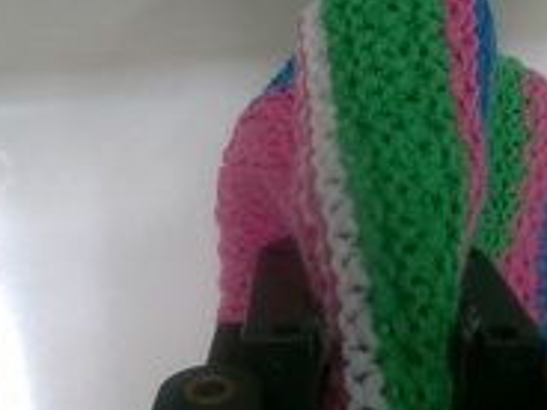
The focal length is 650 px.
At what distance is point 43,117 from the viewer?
6.03 inches

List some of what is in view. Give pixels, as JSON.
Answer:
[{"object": "knitted cloth", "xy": [399, 185]}]

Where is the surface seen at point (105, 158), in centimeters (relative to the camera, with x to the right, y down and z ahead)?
(-3.9, -1.0, 15.4)

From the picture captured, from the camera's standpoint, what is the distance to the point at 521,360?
0.234ft

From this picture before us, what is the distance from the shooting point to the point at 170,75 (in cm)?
15.8

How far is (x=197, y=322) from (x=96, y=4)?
0.073m

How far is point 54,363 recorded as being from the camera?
14.7 centimetres

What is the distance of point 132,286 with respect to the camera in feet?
0.497

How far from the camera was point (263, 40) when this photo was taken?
0.156 metres

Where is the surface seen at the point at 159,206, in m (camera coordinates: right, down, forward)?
(-0.027, 0.001, 0.155)

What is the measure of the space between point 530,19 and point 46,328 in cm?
14.0

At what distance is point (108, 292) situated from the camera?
151 millimetres

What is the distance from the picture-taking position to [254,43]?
156mm

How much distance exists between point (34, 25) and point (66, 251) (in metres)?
0.049
